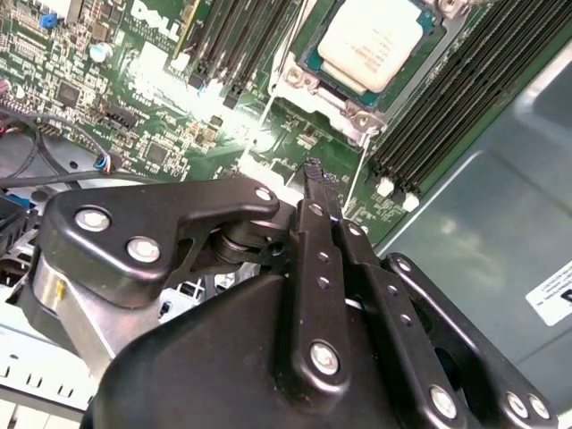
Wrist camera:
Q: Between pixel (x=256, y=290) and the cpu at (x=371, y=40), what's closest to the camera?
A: Pixel (x=256, y=290) is in front.
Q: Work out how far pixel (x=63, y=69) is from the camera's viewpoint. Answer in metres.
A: The depth is 0.198 metres.
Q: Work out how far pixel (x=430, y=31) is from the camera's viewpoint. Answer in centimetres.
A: Depth: 18.1 centimetres.
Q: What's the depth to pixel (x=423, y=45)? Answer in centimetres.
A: Approximately 18.7 centimetres.
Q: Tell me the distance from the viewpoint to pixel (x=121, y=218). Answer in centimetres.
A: It's 7.4 centimetres away.
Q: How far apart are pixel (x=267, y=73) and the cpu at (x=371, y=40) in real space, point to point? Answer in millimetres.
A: 57 millimetres
